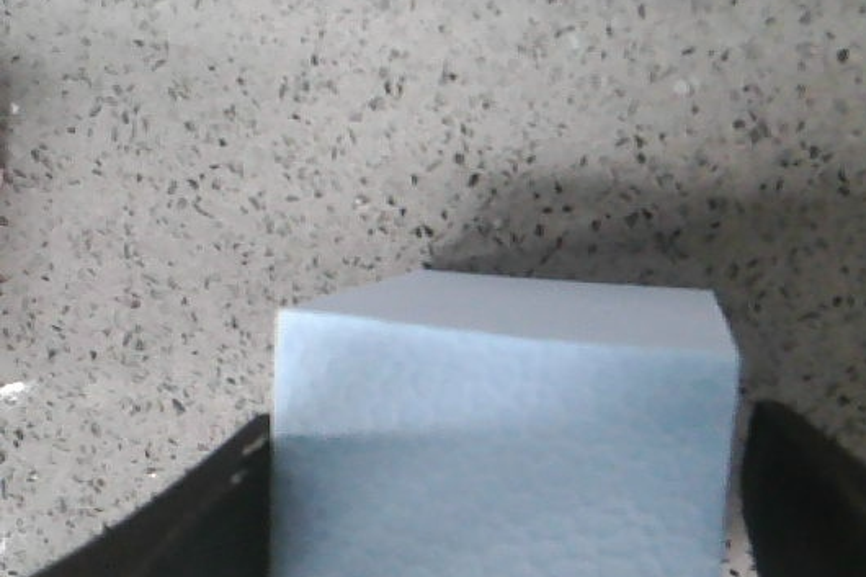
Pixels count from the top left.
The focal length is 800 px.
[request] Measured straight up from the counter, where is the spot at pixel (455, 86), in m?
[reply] 0.000 m
